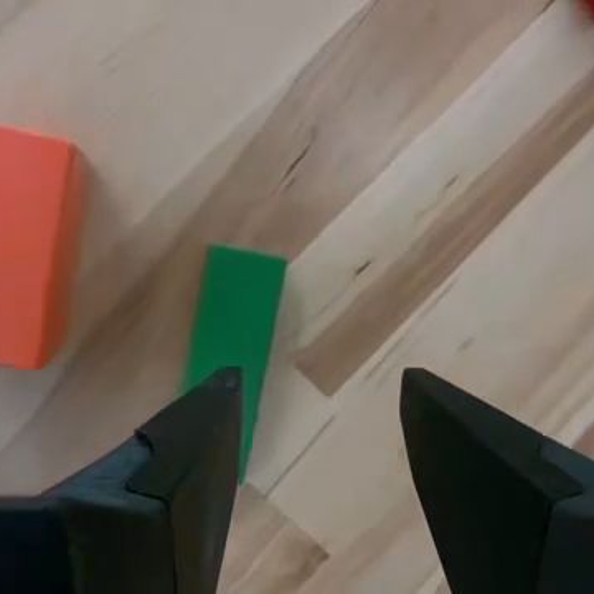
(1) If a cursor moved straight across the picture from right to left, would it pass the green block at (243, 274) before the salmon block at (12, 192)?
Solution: Yes.
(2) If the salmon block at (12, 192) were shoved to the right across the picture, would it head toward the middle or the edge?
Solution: The middle.
